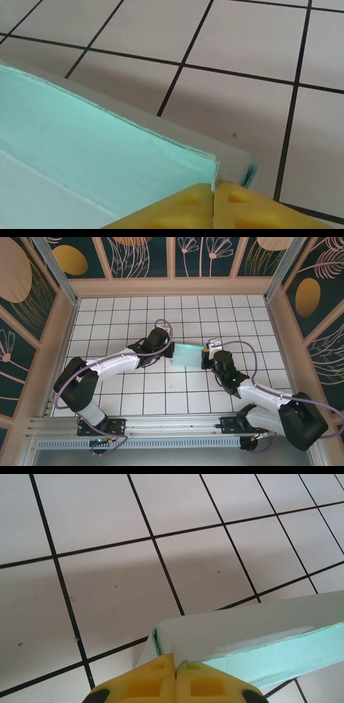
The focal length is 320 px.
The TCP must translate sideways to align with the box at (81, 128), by 49 mm left.
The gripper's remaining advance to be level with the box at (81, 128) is 33 mm.
